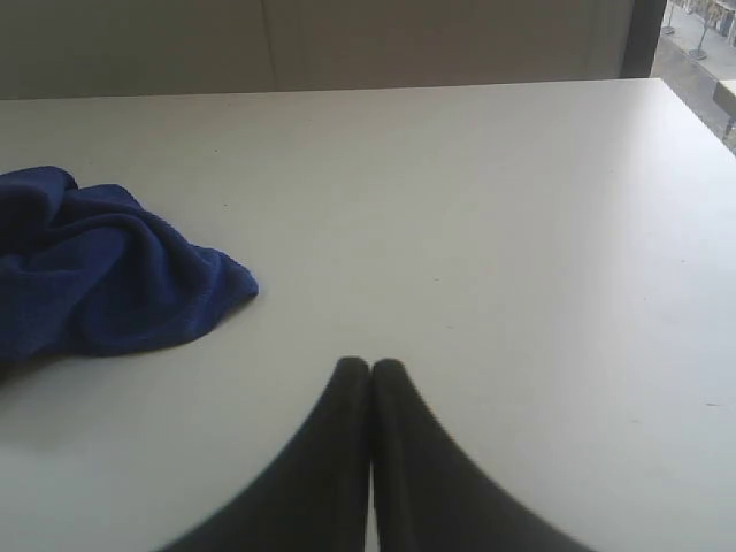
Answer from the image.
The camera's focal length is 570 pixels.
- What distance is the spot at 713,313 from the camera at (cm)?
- The spot at 713,313 sits about 35.0cm away.
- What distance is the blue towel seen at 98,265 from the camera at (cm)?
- The blue towel seen at 98,265 sits about 33.9cm away.
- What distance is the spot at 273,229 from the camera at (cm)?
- The spot at 273,229 sits about 45.5cm away.
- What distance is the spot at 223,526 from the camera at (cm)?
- The spot at 223,526 sits about 6.3cm away.
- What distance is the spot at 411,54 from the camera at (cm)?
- The spot at 411,54 sits about 88.9cm away.
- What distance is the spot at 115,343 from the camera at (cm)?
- The spot at 115,343 sits about 34.5cm away.
